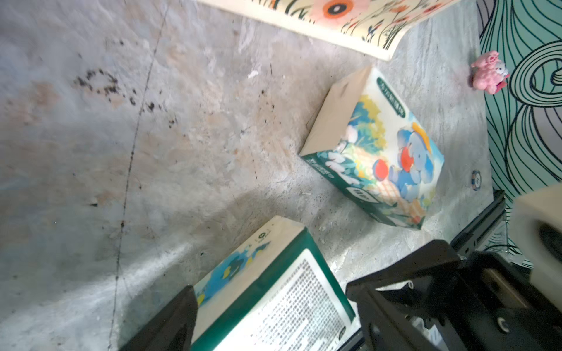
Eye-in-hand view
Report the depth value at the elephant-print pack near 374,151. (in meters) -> roughly 0.169 meters
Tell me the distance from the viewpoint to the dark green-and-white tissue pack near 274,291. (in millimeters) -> roughly 127 millimeters
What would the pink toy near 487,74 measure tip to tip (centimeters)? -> roughly 7.2 centimeters
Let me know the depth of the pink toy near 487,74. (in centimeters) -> roughly 36.5 centimeters
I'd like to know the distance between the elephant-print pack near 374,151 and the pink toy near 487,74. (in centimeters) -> roughly 39.9 centimeters
